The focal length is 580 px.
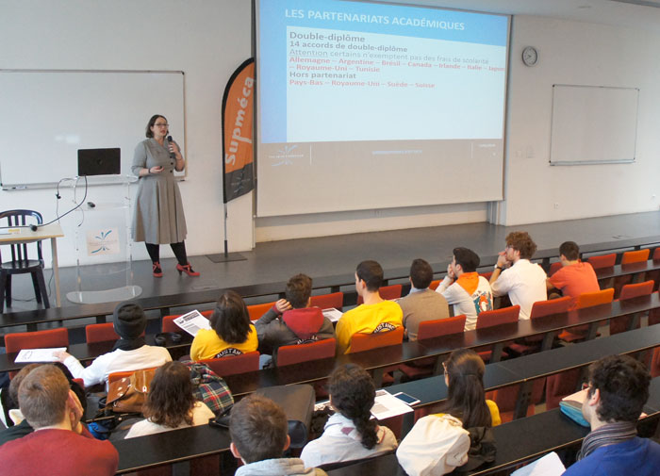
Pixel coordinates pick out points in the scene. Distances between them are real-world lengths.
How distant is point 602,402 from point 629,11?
29.2ft

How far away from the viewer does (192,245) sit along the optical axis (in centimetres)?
735

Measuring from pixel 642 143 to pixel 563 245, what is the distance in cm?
784

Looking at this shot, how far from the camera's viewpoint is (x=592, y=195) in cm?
1070

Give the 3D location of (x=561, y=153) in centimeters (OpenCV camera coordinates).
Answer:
(404, -148, 1013)

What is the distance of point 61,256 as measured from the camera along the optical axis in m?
6.67

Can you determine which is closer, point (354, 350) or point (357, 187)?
point (354, 350)

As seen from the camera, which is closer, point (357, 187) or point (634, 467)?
point (634, 467)

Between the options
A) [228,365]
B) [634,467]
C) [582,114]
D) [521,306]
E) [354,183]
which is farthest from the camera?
[582,114]

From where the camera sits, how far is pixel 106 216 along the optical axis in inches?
211

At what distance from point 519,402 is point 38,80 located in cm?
581

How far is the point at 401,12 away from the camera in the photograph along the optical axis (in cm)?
827

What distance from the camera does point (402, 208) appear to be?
9.22 meters

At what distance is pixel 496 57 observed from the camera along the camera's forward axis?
30.2 ft

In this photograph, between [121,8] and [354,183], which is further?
[354,183]

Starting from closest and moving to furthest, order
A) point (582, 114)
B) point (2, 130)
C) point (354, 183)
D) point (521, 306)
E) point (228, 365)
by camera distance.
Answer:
point (228, 365) < point (521, 306) < point (2, 130) < point (354, 183) < point (582, 114)

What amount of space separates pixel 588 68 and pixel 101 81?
26.4 ft

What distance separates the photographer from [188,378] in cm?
234

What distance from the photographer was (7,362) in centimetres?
326

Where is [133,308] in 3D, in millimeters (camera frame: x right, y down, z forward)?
(-1011, 364, 2988)

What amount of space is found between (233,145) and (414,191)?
124 inches

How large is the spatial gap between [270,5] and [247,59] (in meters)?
0.84

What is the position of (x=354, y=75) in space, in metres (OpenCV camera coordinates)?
(0.35, -2.28, 8.16)
